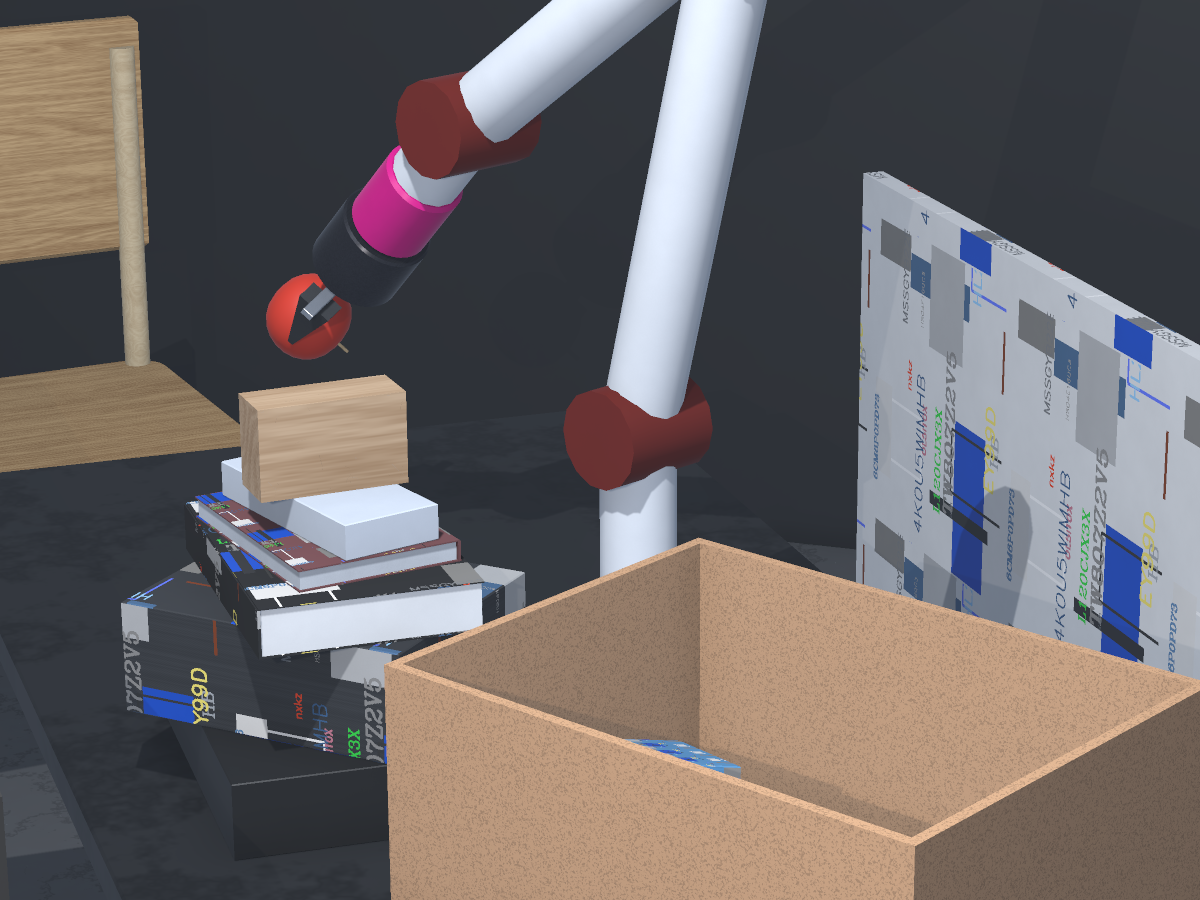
the surface at x=568, y=766 depth estimate - 6 ft
real distance the surface at x=568, y=766 to the surface at x=318, y=787 - 1 ft
line length the block at x=323, y=438 to the surface at x=508, y=819 - 1 ft
line length the surface at x=269, y=678 to the surface at x=641, y=543 - 1 ft
